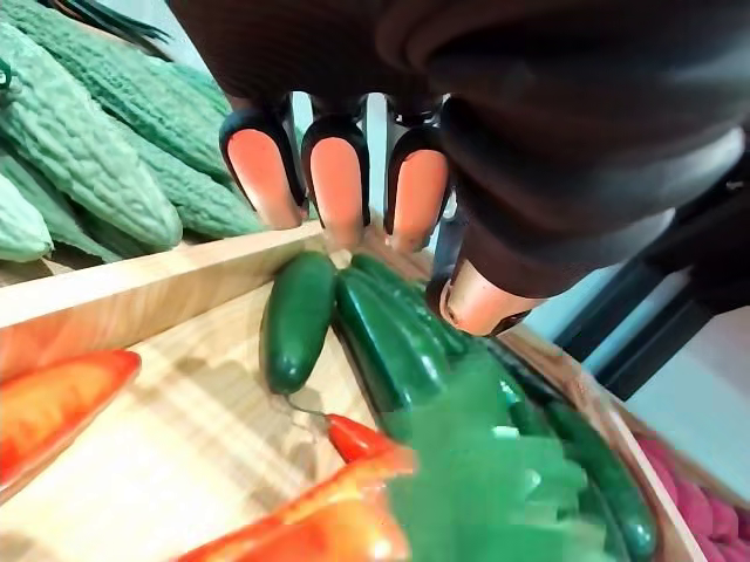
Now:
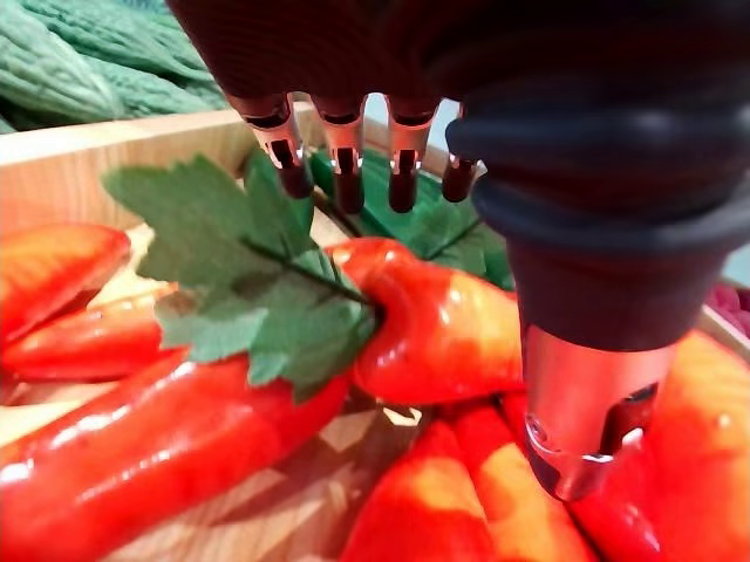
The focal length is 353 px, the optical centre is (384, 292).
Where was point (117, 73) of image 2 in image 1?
[193, 183]
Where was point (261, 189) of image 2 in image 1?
moved
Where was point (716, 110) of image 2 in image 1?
moved
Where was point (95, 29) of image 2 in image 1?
[187, 143]
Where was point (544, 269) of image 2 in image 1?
on the gripper
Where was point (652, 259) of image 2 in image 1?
on the gripper
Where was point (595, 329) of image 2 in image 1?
on the gripper
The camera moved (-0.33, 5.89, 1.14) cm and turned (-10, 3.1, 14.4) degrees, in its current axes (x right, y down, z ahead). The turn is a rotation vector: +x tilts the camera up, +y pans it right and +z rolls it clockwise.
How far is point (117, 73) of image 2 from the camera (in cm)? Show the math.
Match in image 1: (193, 183)
Lens distortion: small
Without the rotation = (193, 183) rotated by (10, -3.1, -14.4) degrees = (123, 167)
Shift in y = 167 - 73 = 94 px
Pixels from centre = 167 - 292 = -125 px
Depth = (focal length · move down - pixels from centre · move ahead) / shift = (353 · 5.89 - (-125) · 1.14) / 94 = (2079.17 - (-142.5)) / 94 = 2221.67 / 94 = 23.6 cm
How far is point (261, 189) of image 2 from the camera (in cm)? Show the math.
Match in image 1: it moved, so can't triangulate
Depth ≈ 10.6 cm
